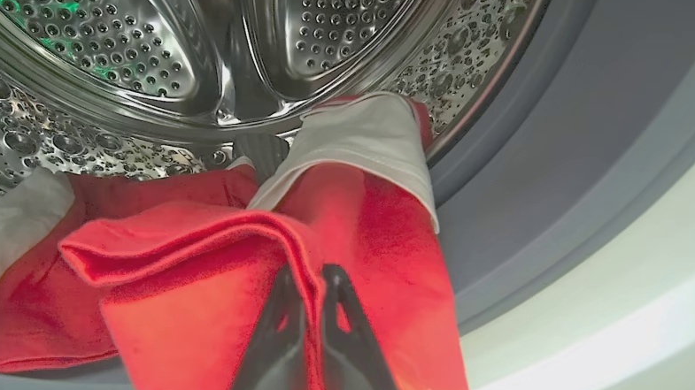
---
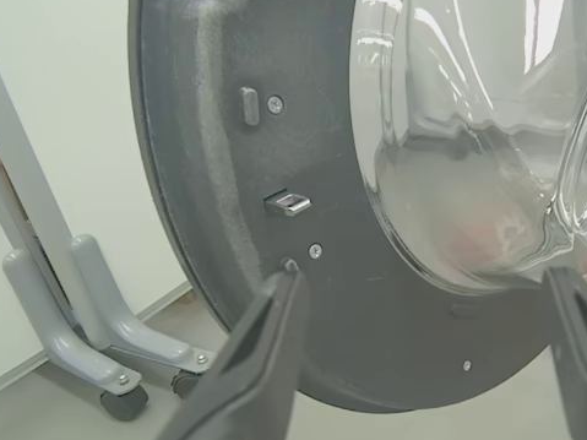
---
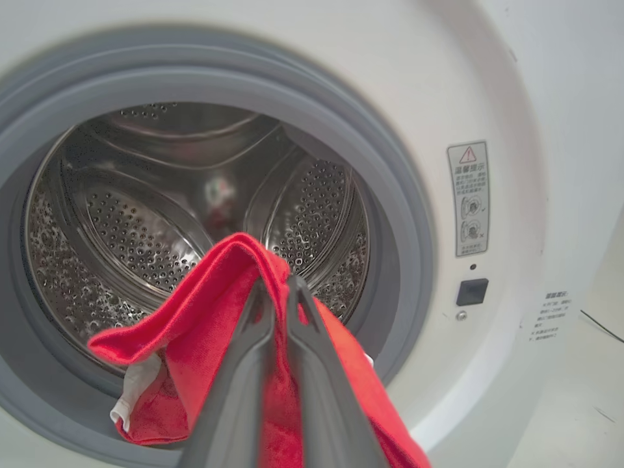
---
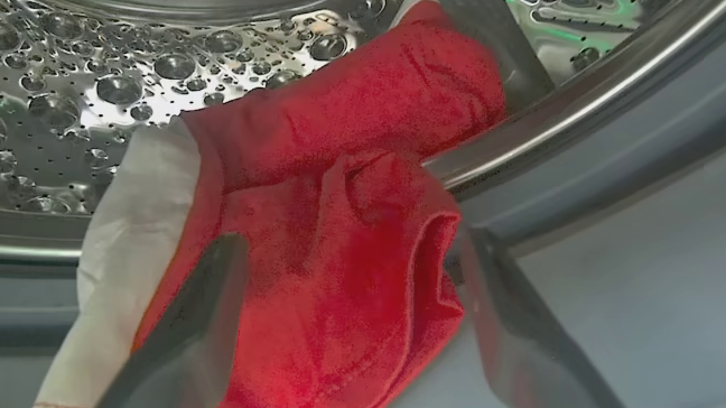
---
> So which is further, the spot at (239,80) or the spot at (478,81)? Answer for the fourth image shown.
The spot at (239,80)
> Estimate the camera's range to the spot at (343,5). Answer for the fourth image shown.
Approximately 367 millimetres
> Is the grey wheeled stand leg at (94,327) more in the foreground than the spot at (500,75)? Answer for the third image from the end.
Nope
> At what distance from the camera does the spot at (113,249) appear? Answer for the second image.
Approximately 941 millimetres
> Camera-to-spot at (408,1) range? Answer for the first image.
Approximately 422 millimetres
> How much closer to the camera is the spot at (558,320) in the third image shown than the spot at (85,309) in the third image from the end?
636 millimetres
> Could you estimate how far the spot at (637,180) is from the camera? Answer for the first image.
Approximately 132 millimetres
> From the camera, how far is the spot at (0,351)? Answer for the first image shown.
Approximately 142 millimetres
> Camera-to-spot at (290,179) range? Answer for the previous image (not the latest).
Approximately 511 millimetres
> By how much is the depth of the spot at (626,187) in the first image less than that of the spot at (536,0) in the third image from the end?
145 millimetres
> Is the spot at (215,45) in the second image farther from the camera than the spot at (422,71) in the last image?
Yep
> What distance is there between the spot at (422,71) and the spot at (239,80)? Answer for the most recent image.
Approximately 167 millimetres
